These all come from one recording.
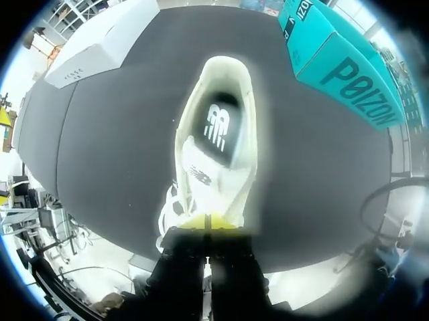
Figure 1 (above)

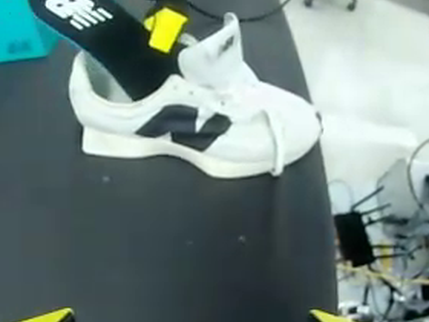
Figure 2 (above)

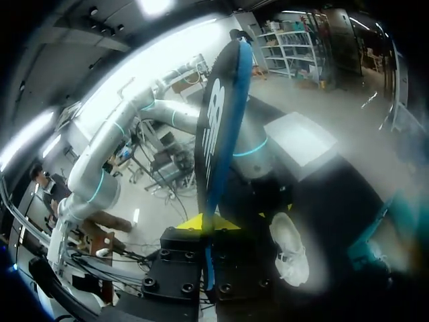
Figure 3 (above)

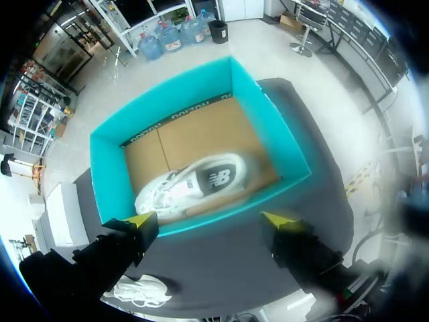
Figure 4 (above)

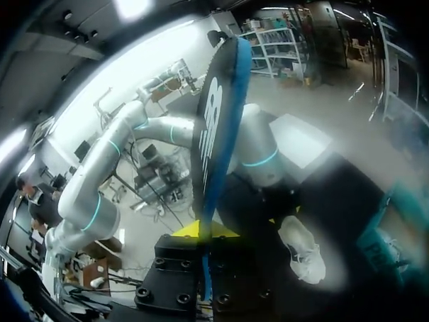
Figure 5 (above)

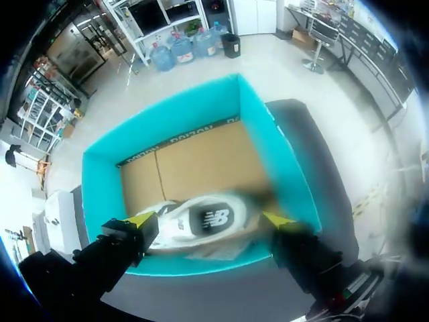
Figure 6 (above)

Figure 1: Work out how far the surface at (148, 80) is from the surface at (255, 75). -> 8.1 in
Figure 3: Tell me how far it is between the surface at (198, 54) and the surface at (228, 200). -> 58.2 in
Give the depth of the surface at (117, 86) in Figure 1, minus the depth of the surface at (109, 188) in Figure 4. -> -2.3 in
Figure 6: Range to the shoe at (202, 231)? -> 8.8 in
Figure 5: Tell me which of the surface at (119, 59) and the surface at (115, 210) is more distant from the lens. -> the surface at (119, 59)
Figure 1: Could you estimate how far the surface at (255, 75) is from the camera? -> 8.6 in
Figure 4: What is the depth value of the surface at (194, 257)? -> 12.7 in
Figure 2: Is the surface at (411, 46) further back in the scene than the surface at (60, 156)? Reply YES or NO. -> YES
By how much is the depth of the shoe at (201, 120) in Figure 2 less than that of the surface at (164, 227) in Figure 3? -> 51.4 in
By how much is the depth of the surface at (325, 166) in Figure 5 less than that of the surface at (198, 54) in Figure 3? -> 24.1 in
